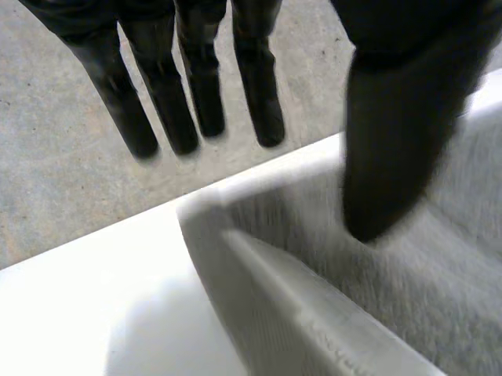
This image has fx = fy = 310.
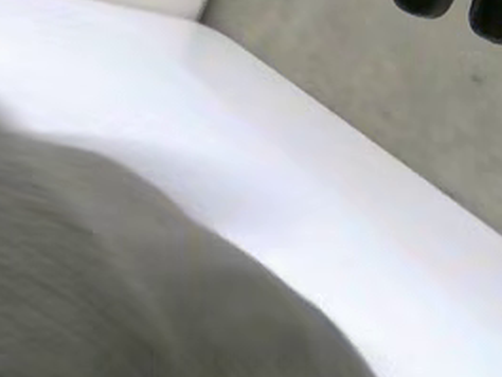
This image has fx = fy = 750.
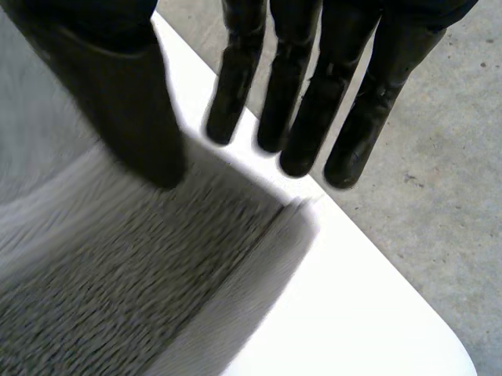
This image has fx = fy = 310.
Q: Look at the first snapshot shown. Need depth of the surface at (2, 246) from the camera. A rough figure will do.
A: roughly 42 cm
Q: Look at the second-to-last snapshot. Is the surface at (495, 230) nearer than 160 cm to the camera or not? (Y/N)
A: Y
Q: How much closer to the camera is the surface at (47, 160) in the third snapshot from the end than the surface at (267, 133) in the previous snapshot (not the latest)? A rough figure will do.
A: 21 cm
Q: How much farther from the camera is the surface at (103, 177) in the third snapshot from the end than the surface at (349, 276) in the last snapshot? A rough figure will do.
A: 6 cm
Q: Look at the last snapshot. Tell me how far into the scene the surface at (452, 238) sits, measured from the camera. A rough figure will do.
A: roughly 43 cm
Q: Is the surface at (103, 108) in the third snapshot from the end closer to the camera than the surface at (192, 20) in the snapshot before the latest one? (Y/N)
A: Y
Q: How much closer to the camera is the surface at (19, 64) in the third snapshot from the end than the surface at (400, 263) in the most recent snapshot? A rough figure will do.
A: 7 cm
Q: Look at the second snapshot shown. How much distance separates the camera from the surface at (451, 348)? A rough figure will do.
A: roughly 44 cm
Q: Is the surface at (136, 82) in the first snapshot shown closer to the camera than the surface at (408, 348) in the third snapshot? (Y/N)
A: N
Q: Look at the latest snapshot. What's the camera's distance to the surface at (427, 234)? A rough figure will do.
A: roughly 44 cm
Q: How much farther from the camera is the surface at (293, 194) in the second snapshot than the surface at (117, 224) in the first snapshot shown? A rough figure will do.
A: 8 cm
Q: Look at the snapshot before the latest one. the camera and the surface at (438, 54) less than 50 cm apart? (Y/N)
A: N
